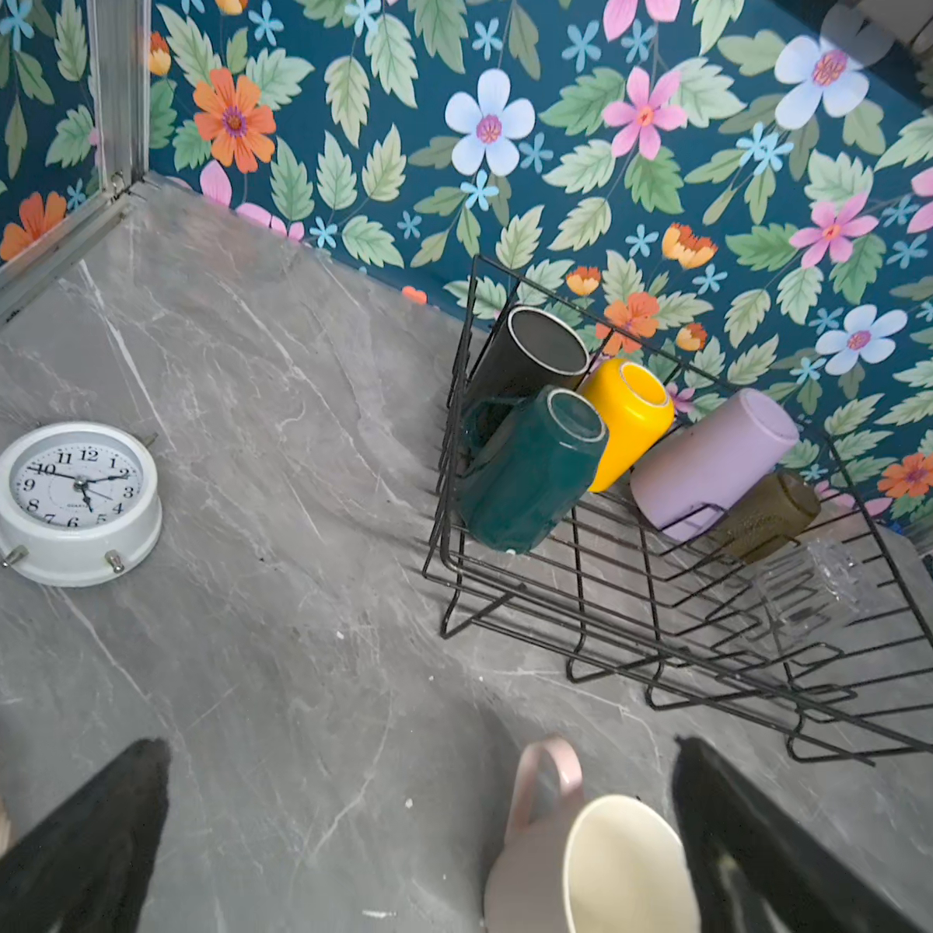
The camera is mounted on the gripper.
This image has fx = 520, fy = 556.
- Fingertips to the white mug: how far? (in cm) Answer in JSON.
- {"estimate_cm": 27.1}
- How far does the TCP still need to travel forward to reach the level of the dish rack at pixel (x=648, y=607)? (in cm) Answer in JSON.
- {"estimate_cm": 31.6}
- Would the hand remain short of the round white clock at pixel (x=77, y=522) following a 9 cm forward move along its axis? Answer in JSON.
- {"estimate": true}
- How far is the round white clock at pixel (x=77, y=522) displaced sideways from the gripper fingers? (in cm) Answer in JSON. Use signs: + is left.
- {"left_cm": 19.1}
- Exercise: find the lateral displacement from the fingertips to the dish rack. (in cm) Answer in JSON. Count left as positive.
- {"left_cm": -21.3}
